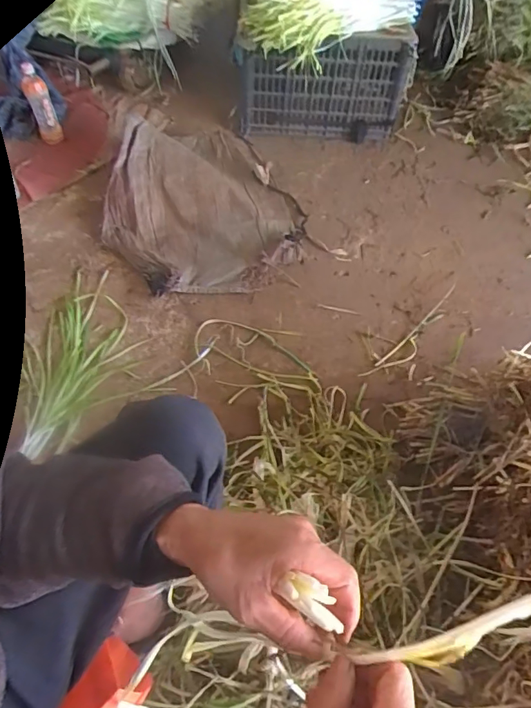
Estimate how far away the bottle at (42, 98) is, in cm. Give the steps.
Opposite edges: (23, 62), (56, 144)
Real size: about 26.4 cm
Size in pixels = sqrt((56 - 23)^2 + (144 - 62)^2) = 88 px
Focal length: about 480 px
Distance = focal length * real size / size in pixels = 480 * 26.4 / 88 = 144.0 cm
